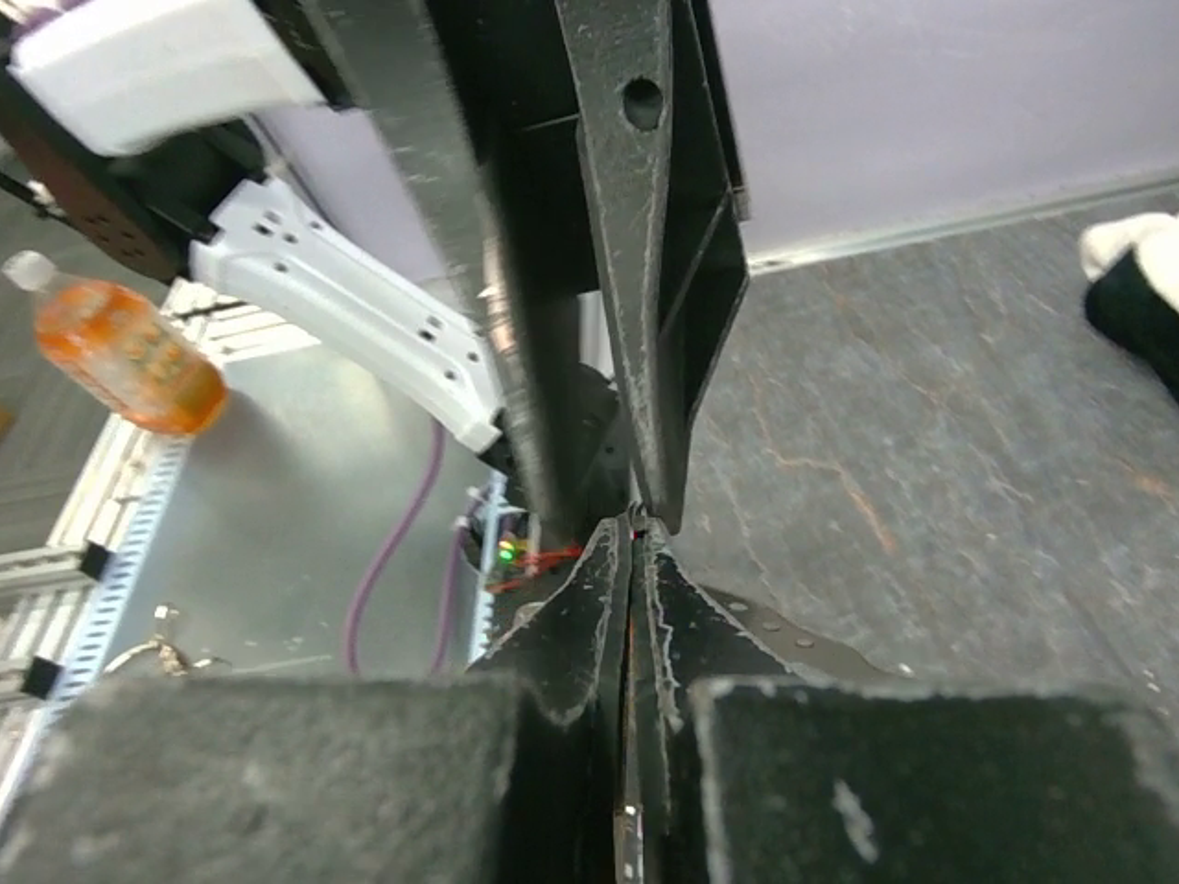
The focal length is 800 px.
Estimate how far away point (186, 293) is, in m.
0.94
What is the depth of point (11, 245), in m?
2.94
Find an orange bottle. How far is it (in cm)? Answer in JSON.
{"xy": [109, 341], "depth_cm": 68.2}
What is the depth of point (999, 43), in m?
0.62
